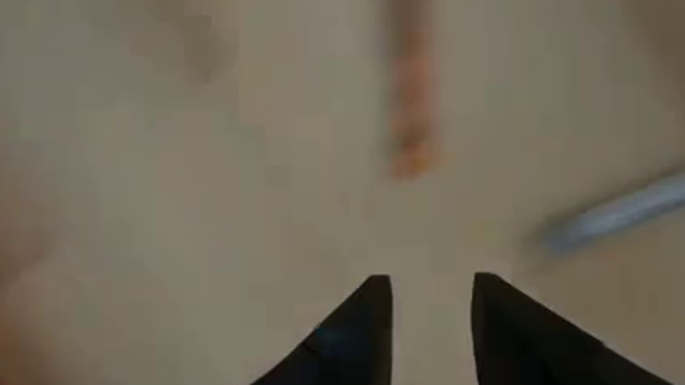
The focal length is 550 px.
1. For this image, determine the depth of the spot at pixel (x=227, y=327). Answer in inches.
8.0 inches
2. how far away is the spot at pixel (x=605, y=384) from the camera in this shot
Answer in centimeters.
6.3 centimeters
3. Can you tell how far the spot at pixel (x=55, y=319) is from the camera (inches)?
8.8 inches
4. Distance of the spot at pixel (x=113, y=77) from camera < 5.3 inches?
no
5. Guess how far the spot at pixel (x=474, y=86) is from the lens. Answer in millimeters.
170 millimeters
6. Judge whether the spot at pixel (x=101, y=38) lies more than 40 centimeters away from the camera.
no
